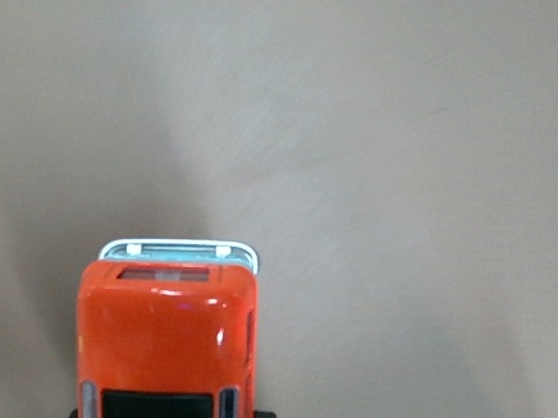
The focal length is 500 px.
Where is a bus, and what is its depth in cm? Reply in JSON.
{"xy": [168, 306], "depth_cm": 12.0}
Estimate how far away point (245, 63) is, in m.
0.21
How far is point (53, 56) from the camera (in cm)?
20.7
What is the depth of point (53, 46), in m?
0.21
